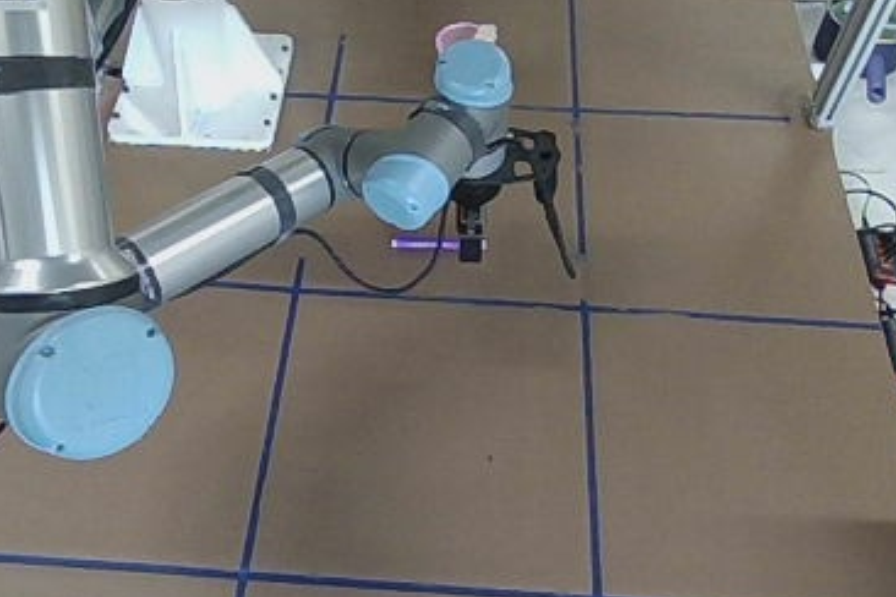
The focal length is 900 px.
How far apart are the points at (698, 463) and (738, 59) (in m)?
0.784
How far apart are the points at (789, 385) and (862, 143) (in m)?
0.635
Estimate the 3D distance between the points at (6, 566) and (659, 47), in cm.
128.1
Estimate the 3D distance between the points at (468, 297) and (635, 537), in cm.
39.2
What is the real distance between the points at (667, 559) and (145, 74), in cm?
107.6
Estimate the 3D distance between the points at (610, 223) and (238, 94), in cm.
62.7
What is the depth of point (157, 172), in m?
1.385
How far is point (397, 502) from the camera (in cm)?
106.9
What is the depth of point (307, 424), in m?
1.133
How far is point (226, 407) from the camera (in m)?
1.150
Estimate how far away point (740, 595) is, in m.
1.009
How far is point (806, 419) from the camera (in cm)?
113.8
